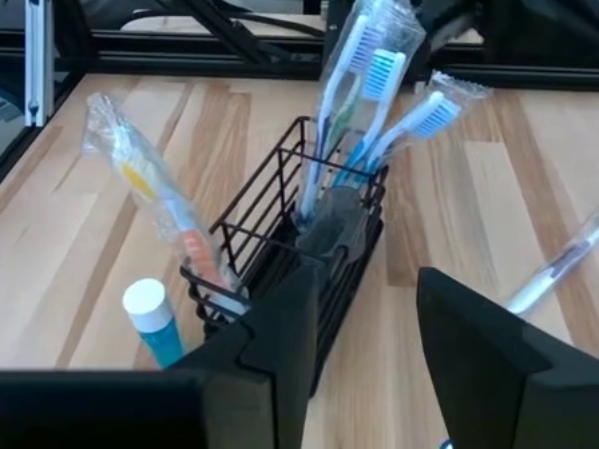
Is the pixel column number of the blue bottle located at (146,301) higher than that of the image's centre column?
no
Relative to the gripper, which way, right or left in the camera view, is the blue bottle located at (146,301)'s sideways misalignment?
left
